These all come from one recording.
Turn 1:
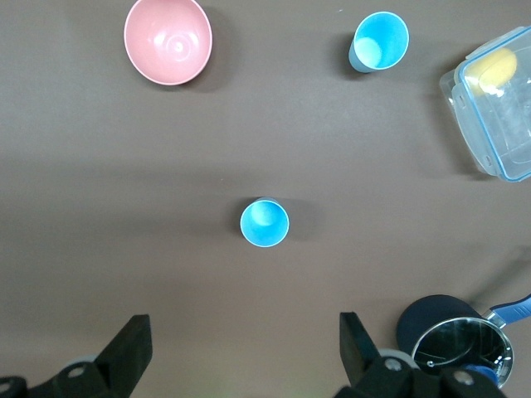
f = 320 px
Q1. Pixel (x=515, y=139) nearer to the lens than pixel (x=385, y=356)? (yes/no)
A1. no

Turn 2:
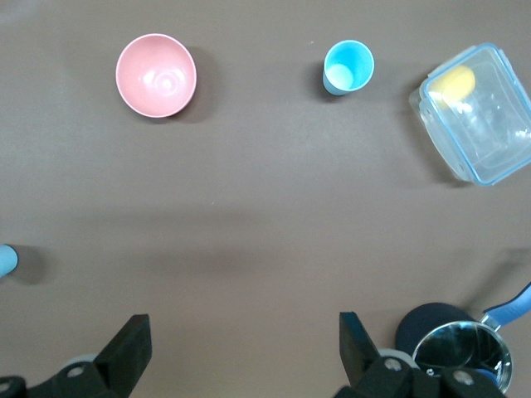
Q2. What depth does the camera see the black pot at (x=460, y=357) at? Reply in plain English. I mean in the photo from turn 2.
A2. Depth: 0.588 m.

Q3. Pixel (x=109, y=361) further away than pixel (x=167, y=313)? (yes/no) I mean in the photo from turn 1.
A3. no

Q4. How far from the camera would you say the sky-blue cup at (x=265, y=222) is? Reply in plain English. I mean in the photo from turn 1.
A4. Looks like 0.590 m.

